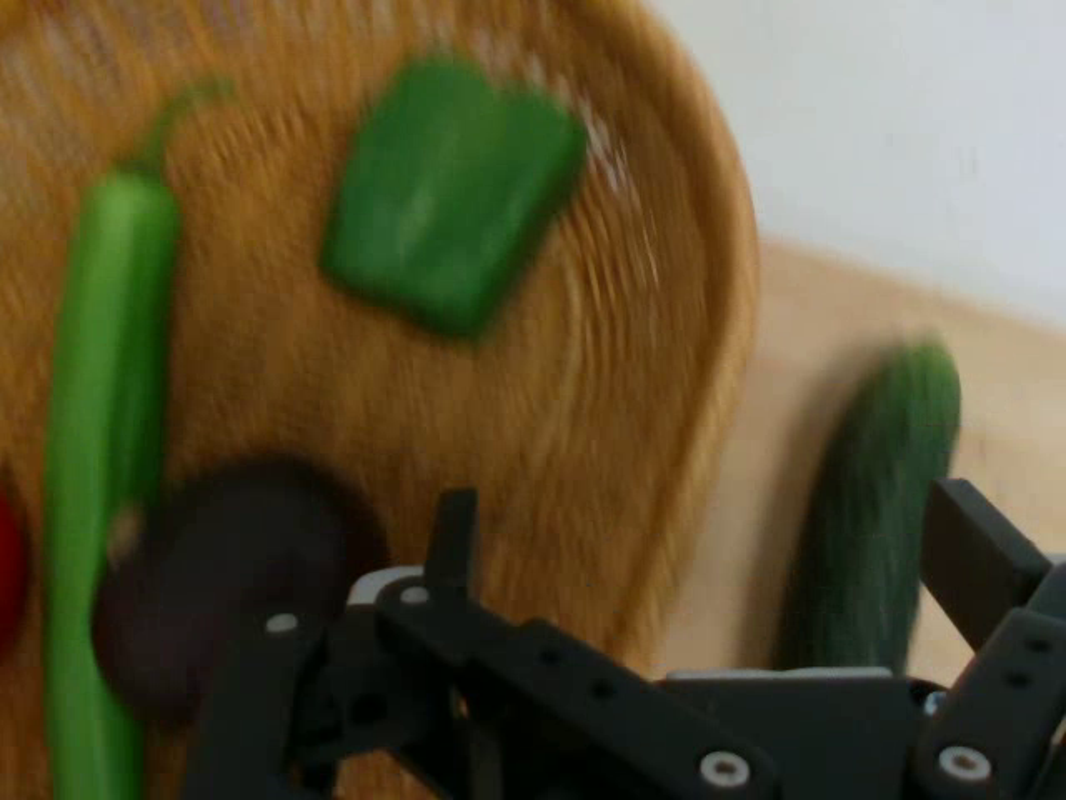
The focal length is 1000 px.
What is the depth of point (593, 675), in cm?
11.1
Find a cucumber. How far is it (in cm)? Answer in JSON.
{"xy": [873, 499], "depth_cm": 30.4}
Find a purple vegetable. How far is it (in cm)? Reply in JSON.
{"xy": [215, 584], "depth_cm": 25.2}
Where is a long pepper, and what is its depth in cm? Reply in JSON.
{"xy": [99, 435], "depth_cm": 30.7}
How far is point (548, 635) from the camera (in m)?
0.12
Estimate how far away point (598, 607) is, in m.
0.29
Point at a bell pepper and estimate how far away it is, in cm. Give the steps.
Position in the image: (450, 194)
Opposite edges: (398, 313), (499, 86)
Span in pixels = √((499 − 398)² + (313 − 86)²) = 248 px
Actual span ≈ 7.2 cm
Depth = focal length × actual span ÷ span in pixels = 1000 × 7.2 ÷ 248 = 29.0 cm
